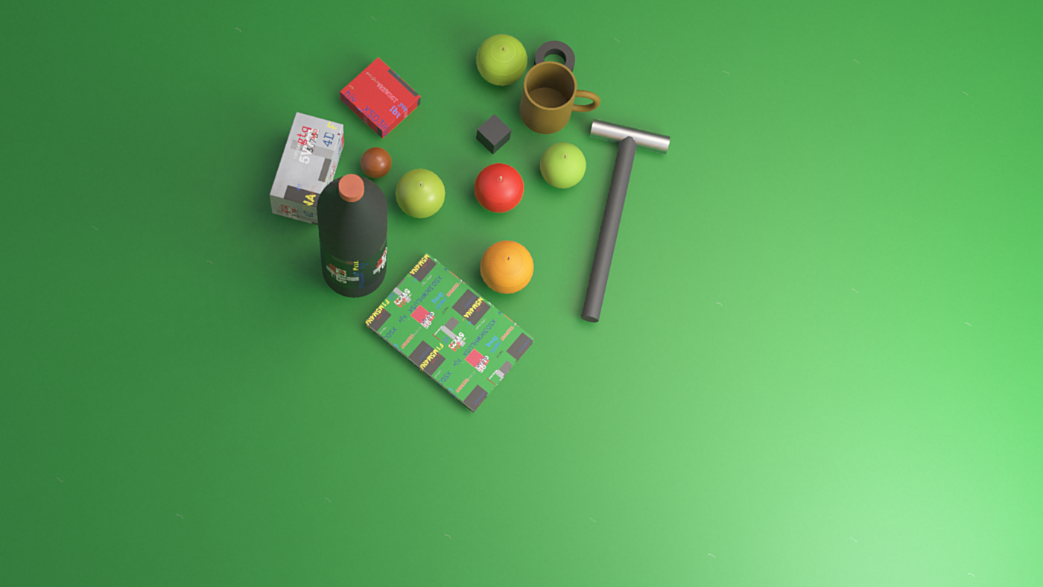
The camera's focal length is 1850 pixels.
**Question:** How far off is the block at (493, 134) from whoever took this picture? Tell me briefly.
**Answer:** From the lens, the block at (493, 134) is about 2.57 m away.

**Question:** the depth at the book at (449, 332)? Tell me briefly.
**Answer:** Along the camera's viewing axis, the book at (449, 332) is 2.49 m out.

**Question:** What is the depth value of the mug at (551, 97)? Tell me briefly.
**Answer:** The distance between the lens and the mug at (551, 97) is 2.62 m.

